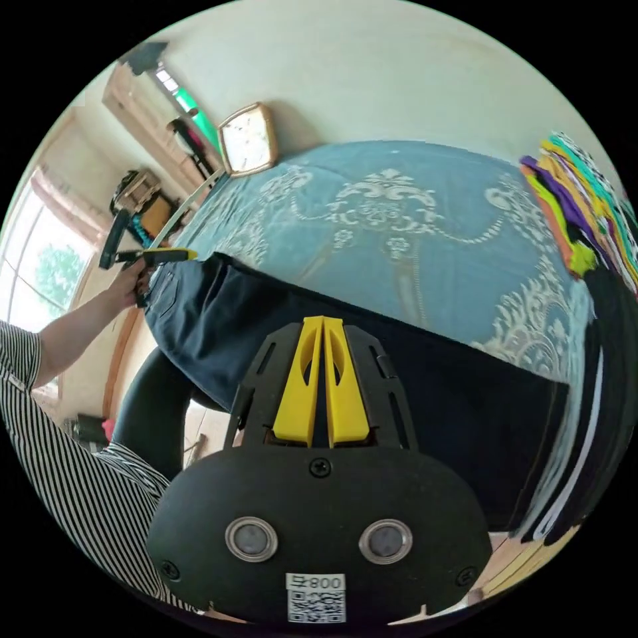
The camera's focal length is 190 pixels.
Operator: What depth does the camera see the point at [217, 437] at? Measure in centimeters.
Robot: Depth: 105.8 cm.
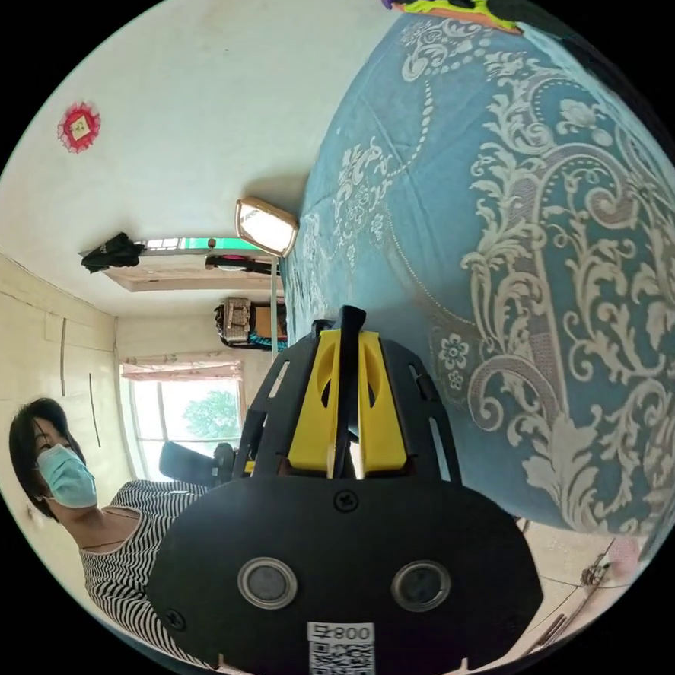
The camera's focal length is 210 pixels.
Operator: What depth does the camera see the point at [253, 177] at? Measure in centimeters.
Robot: Depth: 92.8 cm.
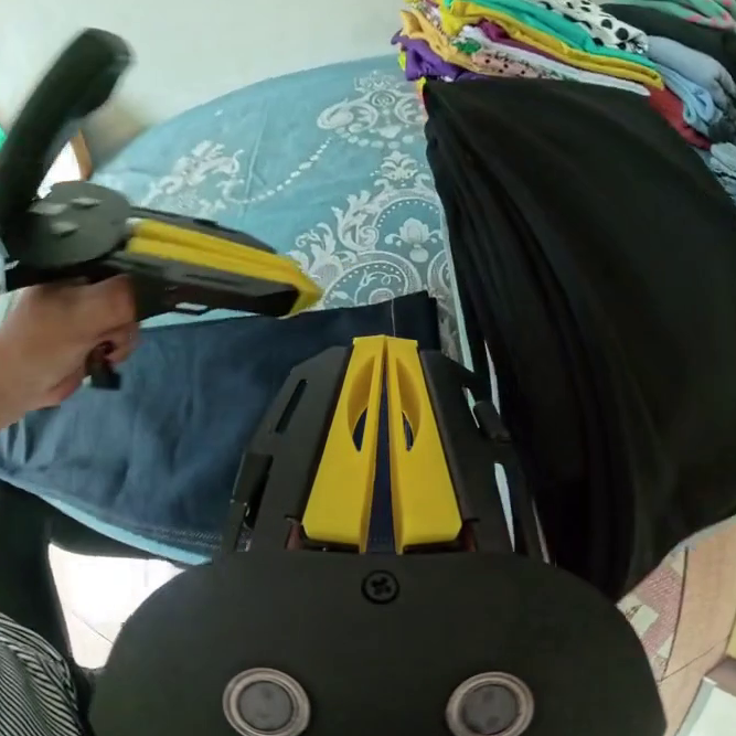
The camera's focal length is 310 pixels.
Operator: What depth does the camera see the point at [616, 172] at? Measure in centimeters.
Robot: Depth: 17.3 cm.
